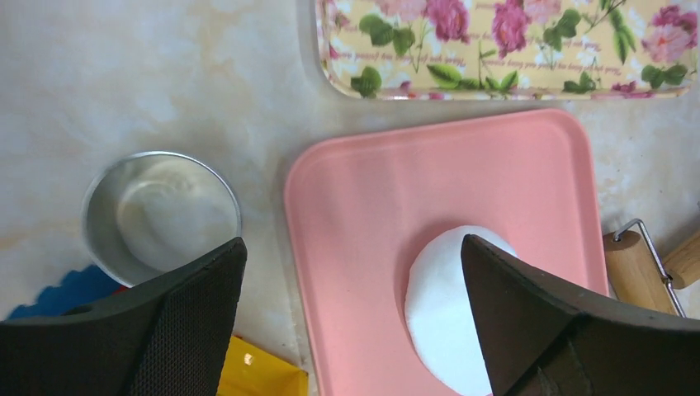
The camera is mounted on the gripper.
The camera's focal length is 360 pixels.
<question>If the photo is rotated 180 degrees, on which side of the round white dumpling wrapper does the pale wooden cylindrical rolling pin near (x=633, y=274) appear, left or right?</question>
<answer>left</answer>
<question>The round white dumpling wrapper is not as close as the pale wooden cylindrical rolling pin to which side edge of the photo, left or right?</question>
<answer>right</answer>
